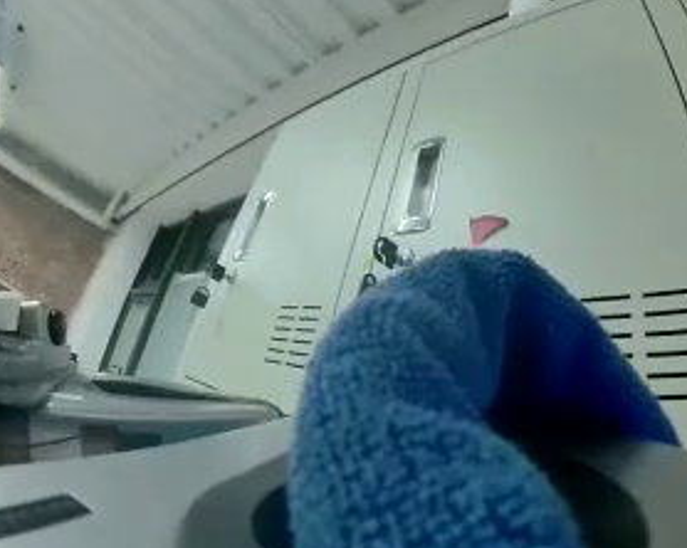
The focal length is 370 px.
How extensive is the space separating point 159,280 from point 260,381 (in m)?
3.397

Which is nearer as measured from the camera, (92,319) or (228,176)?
(228,176)

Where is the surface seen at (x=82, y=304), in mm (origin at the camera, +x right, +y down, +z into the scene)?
(-2809, 402, 3837)

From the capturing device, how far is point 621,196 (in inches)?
7.39

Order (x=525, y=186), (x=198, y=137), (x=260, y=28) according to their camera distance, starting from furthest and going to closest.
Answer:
(x=198, y=137)
(x=260, y=28)
(x=525, y=186)

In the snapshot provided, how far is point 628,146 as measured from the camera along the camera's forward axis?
19.3cm

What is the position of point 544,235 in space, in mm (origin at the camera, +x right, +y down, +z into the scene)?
(131, -22, 219)

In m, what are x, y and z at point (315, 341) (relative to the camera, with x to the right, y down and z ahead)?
(-0.025, 0.060, 0.337)

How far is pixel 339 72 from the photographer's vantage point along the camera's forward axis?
1506mm

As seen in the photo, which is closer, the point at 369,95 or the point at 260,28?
the point at 369,95

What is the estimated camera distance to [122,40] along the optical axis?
1.871 metres

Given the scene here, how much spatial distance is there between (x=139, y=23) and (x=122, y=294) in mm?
2689

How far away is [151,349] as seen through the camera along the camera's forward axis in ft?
10.370

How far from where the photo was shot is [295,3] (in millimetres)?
1406

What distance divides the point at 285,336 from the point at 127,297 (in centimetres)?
395.5

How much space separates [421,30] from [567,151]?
126.3 centimetres

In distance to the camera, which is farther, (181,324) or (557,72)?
(181,324)

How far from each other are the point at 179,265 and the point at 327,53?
240.3 centimetres

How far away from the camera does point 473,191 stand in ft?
0.908

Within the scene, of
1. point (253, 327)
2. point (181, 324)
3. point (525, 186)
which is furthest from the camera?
point (181, 324)

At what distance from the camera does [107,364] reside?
3.564 meters

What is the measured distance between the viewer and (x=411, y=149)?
35.3 centimetres

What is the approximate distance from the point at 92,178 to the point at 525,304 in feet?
16.068
